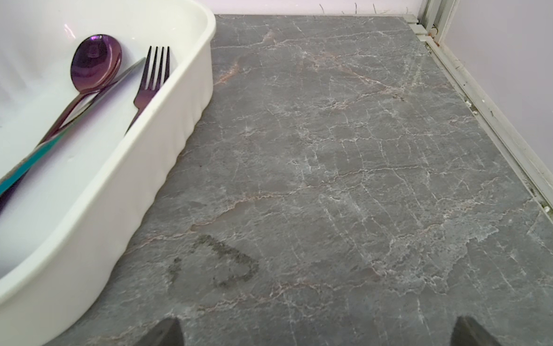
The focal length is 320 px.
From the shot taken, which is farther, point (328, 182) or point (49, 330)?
point (328, 182)

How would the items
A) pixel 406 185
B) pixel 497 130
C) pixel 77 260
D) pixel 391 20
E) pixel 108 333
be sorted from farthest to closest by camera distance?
1. pixel 391 20
2. pixel 497 130
3. pixel 406 185
4. pixel 108 333
5. pixel 77 260

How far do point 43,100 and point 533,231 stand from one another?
0.388 meters

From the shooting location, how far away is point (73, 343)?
0.563 feet

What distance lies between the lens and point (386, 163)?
240 mm

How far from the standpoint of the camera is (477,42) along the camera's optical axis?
32.9 centimetres

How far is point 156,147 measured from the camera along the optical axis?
0.649ft

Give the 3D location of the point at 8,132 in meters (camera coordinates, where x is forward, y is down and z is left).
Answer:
(0.258, -0.029, 0.193)

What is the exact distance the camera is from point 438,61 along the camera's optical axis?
337 millimetres

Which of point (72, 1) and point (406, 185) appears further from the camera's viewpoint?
point (72, 1)

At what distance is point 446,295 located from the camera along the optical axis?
17.9 cm

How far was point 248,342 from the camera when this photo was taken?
16.9 cm

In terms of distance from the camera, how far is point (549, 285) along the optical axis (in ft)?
0.595

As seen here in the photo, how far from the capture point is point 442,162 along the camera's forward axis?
0.243m

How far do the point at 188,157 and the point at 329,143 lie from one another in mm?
108

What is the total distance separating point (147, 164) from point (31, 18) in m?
0.179

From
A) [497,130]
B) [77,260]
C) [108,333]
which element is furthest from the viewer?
[497,130]

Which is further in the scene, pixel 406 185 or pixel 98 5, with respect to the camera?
pixel 98 5

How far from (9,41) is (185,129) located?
15.0 cm

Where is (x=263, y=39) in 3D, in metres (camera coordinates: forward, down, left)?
(0.353, -0.141, 0.012)

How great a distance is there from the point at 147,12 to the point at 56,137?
4.61 inches

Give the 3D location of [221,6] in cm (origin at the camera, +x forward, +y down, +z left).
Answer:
(40.5, -19.9, 6.8)

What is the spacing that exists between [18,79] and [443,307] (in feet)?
1.133
